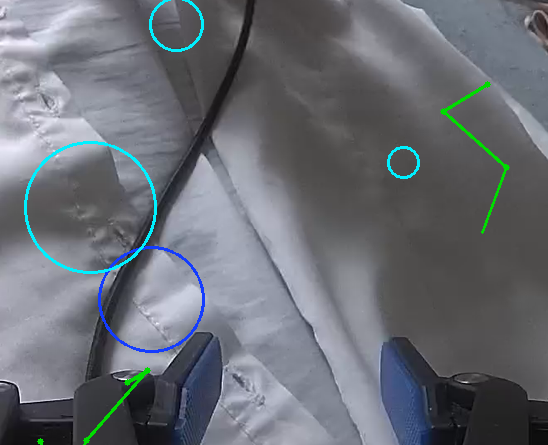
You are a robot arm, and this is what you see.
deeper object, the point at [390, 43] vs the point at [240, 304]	the point at [390, 43]
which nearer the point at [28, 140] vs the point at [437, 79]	the point at [28, 140]
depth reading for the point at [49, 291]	18.7 centimetres
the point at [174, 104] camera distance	25.5 centimetres
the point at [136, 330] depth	19.2 centimetres
